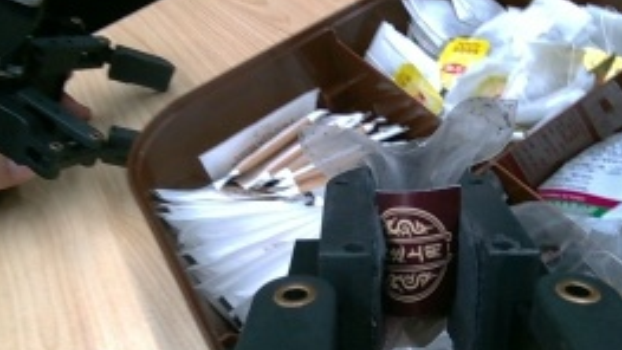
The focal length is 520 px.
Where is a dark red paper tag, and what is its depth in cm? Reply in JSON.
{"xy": [419, 214], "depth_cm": 9.0}
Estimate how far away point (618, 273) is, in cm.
16.7
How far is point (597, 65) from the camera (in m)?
0.235
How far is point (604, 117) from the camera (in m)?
0.246
